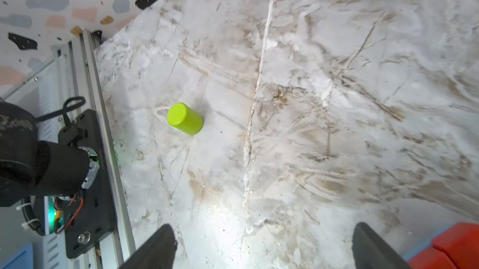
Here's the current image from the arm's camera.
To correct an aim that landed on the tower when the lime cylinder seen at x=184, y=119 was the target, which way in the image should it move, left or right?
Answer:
Left.
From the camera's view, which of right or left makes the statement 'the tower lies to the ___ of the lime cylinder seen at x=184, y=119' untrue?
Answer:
Left.
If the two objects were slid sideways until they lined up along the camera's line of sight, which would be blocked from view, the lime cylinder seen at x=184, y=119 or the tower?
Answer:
The lime cylinder.
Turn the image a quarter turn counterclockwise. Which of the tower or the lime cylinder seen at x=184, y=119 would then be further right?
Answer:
The tower.
